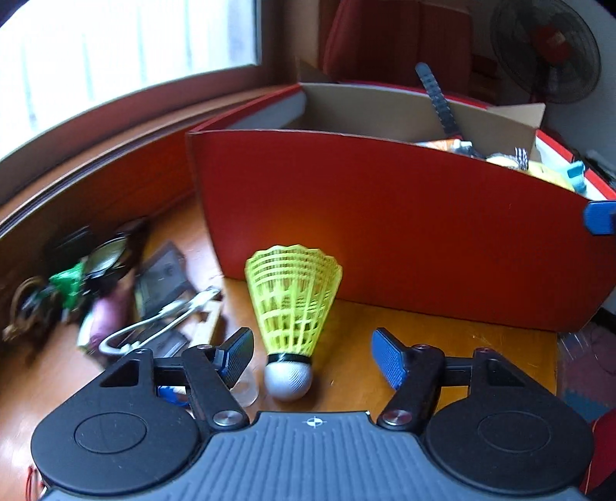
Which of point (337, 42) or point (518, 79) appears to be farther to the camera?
point (518, 79)

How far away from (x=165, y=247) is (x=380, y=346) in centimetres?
19.8

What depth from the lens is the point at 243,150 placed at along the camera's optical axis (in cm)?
15.3

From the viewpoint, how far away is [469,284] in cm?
17.4

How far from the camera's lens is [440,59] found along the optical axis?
0.587m

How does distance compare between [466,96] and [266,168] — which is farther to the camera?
[466,96]

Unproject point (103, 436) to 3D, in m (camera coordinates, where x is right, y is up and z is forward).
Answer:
(-0.046, -0.038, 0.041)

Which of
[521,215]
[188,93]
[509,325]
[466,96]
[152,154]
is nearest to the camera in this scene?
[521,215]

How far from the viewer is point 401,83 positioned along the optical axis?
629mm

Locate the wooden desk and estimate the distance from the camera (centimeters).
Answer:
(443, 339), 18.6 centimeters

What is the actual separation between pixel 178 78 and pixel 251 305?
385 millimetres

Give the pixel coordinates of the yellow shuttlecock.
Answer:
[293, 308]

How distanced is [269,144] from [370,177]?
58 millimetres

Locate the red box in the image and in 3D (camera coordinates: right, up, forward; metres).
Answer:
(384,223), at (0.039, 0.023, 0.162)

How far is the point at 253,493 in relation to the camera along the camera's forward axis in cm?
3.6

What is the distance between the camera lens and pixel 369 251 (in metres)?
0.178

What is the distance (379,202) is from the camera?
0.155m

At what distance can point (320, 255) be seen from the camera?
0.554 feet

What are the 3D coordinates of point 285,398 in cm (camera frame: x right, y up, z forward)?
(-1.7, -7.2, 14.2)

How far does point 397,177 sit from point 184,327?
0.531 feet
